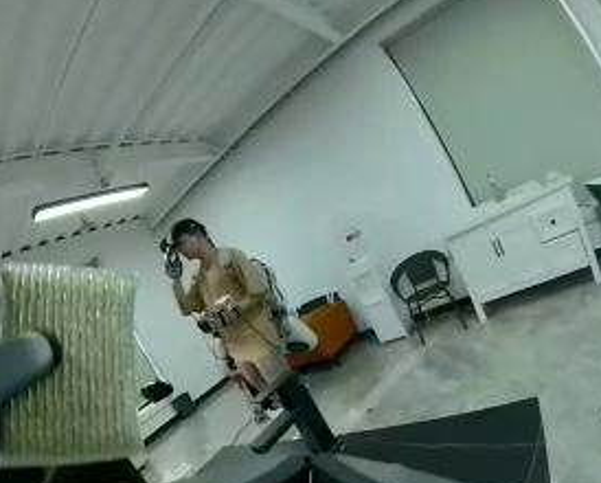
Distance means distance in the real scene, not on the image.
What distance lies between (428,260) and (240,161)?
8.083 ft

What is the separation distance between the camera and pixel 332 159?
3.410 meters

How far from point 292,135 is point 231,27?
1377mm

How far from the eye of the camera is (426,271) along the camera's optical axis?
9.454 ft

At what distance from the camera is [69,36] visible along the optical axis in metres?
1.655

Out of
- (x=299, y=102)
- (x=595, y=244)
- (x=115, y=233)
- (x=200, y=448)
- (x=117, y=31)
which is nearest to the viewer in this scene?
(x=117, y=31)

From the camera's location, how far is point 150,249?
4862 millimetres

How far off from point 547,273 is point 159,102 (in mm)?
3439

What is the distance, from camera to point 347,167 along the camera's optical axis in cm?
334.2

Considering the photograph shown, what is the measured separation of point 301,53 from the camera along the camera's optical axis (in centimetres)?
306.3

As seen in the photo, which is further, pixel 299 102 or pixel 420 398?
pixel 299 102

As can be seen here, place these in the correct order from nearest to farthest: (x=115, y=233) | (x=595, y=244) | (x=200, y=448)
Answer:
(x=595, y=244) < (x=200, y=448) < (x=115, y=233)

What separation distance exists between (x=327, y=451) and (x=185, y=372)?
453.9cm

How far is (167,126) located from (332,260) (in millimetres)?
2202

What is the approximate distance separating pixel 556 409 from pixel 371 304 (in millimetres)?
1984

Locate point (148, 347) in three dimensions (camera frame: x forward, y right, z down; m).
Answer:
(4.299, -2.181, 1.456)

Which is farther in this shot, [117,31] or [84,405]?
[117,31]

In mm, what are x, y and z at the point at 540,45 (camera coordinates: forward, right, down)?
(2257, 1964, -1722)

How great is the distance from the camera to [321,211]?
3.575 meters

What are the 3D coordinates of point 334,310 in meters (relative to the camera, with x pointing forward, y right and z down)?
(3.370, 0.354, 0.715)

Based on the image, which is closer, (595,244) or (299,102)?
(595,244)

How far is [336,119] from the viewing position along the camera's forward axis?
3306 mm

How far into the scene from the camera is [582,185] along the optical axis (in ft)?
7.491
